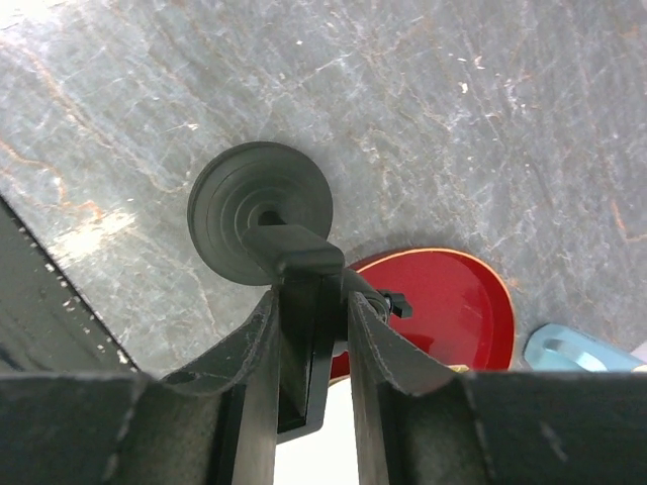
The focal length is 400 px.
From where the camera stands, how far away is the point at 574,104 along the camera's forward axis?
1.317ft

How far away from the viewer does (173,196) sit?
0.282m

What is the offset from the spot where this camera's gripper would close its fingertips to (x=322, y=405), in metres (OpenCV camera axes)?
(0.002, 0.043, 0.006)

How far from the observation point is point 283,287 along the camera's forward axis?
136 mm

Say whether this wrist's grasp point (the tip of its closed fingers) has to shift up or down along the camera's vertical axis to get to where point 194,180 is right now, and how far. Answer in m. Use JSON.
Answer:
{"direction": "up", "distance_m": 0.066}

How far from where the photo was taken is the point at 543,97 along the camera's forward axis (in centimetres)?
38.3

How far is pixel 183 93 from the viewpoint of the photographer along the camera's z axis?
0.864 ft

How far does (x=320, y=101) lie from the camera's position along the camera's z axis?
0.987 ft

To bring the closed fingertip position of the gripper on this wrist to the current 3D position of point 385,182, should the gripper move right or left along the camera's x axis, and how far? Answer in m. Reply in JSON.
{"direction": "right", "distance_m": 0.058}

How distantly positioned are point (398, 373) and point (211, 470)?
3.6 centimetres

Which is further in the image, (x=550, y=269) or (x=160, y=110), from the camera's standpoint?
(x=550, y=269)

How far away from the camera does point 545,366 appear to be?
1.504ft

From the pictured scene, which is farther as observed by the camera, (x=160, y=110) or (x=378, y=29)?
(x=378, y=29)

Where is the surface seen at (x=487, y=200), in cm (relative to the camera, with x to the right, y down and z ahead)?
(16.7, -4.3, 39.7)

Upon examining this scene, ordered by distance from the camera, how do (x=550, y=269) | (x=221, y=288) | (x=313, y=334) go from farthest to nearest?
(x=550, y=269) → (x=221, y=288) → (x=313, y=334)

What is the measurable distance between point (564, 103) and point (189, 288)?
40.1 cm

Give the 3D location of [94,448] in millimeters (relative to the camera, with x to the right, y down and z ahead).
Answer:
(-18, 16, 31)

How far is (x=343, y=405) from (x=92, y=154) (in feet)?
0.895

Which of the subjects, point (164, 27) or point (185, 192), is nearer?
point (164, 27)

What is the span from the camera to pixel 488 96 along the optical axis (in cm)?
35.8

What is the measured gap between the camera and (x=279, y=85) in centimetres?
28.5

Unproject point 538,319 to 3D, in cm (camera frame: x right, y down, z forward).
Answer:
(27.2, 9.6, 49.2)

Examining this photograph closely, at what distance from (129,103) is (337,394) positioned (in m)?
0.268

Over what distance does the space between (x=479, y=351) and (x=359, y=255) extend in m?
0.219

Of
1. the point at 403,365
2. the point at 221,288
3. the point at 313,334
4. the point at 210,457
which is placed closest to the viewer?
the point at 210,457

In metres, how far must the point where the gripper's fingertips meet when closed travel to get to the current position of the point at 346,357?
0.244

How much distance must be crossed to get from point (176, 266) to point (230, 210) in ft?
0.200
